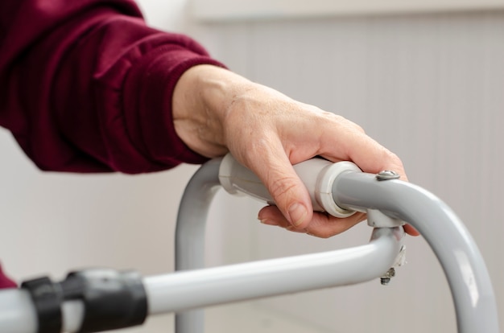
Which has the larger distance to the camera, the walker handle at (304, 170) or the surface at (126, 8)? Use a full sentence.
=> Between the walker handle at (304, 170) and the surface at (126, 8), the more distant from the lens is the surface at (126, 8).
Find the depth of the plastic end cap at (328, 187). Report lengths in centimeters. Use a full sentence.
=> Looking through the camera, the plastic end cap at (328, 187) is about 80.6 cm away.
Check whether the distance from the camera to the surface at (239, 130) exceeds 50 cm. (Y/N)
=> Y
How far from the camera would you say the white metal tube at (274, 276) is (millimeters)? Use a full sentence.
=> Measured from the camera, the white metal tube at (274, 276) is 686 mm away.
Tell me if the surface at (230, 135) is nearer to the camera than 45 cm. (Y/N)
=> N
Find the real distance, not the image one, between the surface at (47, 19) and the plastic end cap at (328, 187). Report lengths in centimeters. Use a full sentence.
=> The surface at (47, 19) and the plastic end cap at (328, 187) sit about 45.7 cm from each other.
